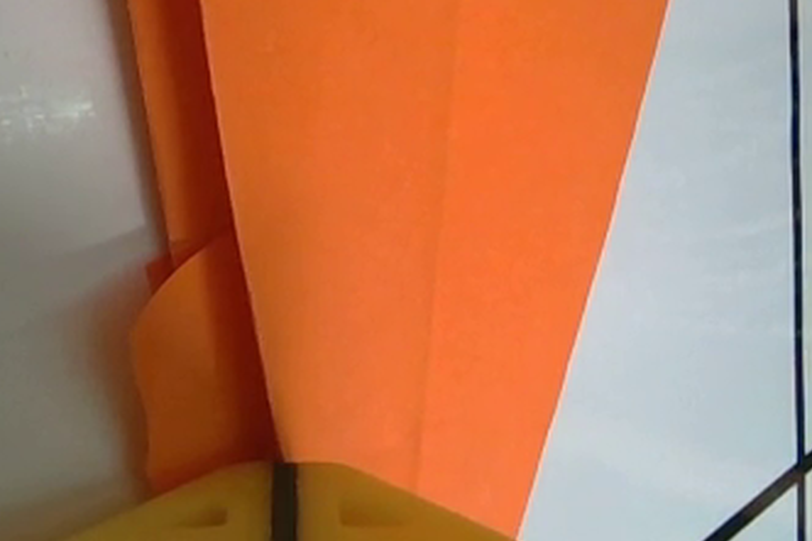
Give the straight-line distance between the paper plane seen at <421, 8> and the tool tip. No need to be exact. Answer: about 2 inches
